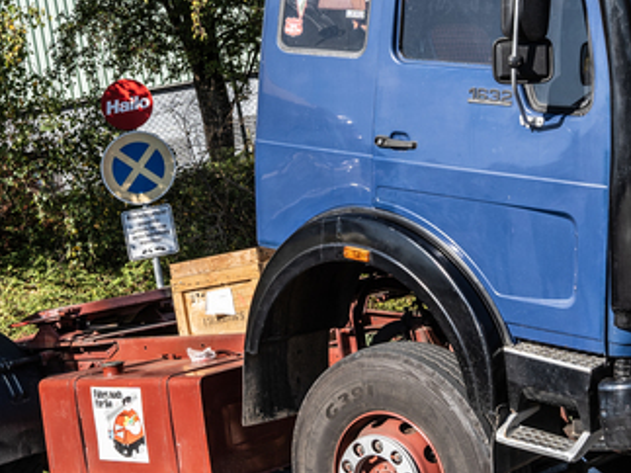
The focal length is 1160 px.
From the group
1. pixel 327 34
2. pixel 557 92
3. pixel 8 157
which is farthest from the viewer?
pixel 8 157

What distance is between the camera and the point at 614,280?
13.9 feet

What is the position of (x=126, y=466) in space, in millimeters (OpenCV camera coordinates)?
(-936, 1136, 5807)

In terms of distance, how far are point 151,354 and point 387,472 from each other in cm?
173

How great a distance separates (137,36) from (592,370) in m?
9.82

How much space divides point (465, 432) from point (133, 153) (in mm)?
4964

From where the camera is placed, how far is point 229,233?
41.1 ft

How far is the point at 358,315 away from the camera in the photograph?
5.58 m

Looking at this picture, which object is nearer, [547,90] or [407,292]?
[547,90]

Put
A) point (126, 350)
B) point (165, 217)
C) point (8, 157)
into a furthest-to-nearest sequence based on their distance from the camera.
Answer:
1. point (8, 157)
2. point (165, 217)
3. point (126, 350)

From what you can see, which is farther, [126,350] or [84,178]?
[84,178]

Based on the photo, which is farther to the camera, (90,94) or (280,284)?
(90,94)

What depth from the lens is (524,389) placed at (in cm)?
446

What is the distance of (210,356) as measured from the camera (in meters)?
5.81

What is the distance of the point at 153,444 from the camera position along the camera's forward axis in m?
5.63

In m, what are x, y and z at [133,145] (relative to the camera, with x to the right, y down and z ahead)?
(-1.39, -0.70, 8.91)

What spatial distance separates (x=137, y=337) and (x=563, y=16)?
3.31 meters

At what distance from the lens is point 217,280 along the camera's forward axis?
5875 mm

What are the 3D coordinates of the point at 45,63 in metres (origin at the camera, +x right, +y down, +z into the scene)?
(-3.51, -2.26, 15.24)

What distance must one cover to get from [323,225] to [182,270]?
1227mm

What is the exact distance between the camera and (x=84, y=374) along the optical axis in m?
6.13

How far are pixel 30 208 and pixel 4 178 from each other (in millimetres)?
639

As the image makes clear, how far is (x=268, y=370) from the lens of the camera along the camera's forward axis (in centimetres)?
537
